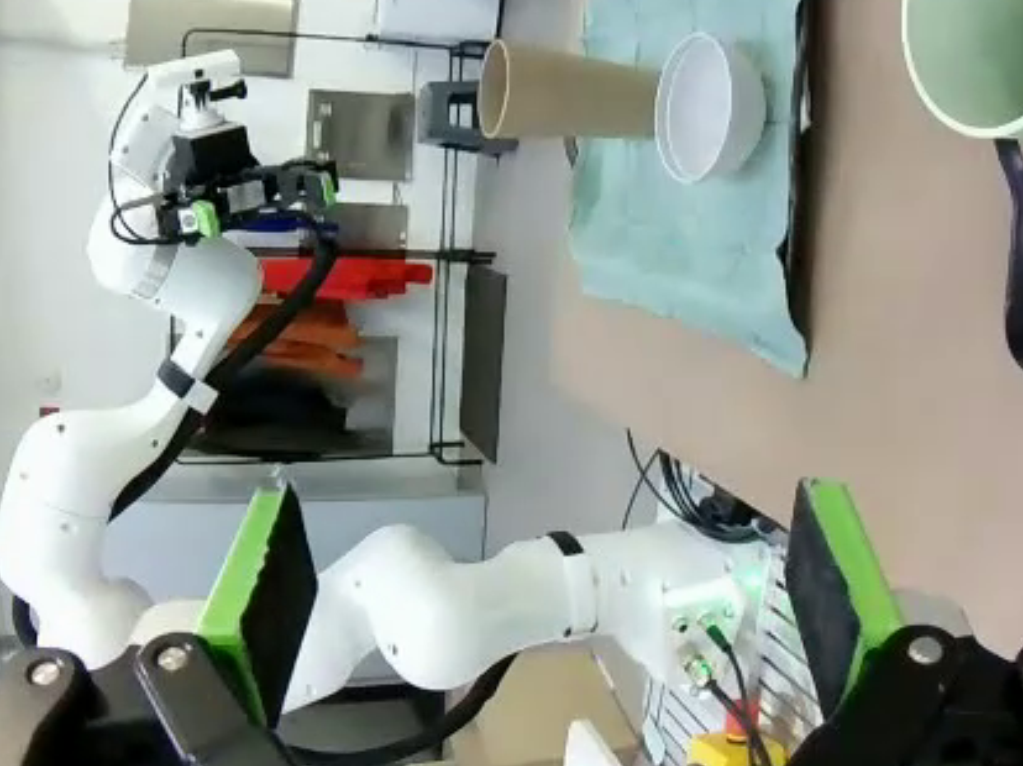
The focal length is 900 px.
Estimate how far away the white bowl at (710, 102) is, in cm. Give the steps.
Physical span ≈ 10.7 cm
Opposite edges: (711, 35), (711, 174)
Span in pixels = 174 − 35 = 139 px
Distance from the camera = focal length × physical span / span in pixels = 900 × 10.7 / 139 = 69.3 cm
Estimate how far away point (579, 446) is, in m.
3.186
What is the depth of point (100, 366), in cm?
376.5
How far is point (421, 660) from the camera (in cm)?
75.5
